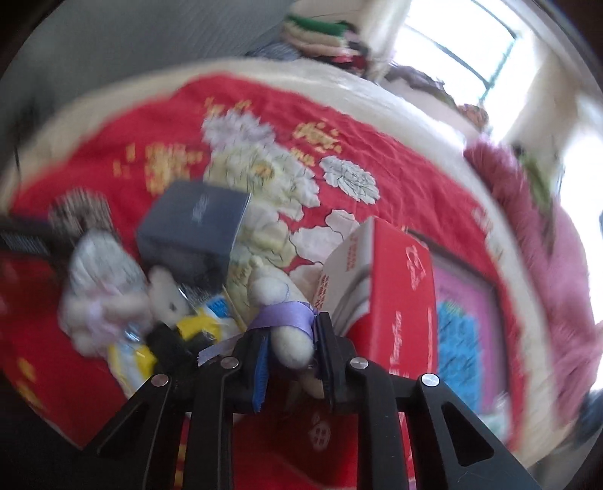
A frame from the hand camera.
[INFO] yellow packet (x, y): [196, 328]
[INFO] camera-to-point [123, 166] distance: 223 millimeters
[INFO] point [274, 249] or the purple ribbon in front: The purple ribbon
